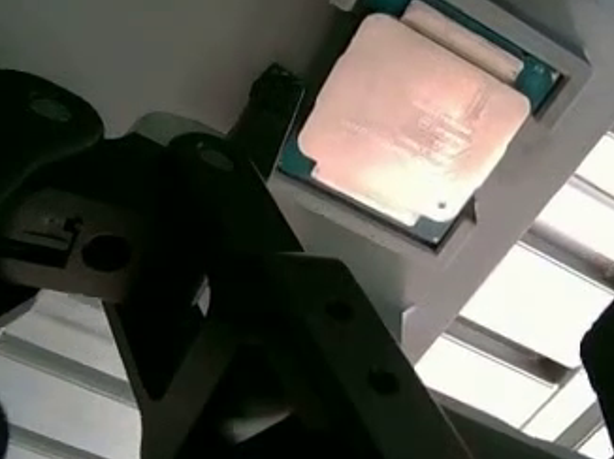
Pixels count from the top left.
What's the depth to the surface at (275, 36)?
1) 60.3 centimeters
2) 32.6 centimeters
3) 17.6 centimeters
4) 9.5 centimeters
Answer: 3)
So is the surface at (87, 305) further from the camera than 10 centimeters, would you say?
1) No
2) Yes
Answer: 2)
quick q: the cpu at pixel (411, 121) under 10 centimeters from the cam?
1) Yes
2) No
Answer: 2)
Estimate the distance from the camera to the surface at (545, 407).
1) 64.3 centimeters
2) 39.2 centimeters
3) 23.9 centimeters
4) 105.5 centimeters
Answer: 3)
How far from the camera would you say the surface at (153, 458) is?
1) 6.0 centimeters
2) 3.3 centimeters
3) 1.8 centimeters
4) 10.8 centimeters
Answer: 4)
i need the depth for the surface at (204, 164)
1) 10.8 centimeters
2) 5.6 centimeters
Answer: 1)
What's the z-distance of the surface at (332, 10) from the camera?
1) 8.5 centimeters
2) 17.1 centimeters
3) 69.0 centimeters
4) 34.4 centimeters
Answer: 2)
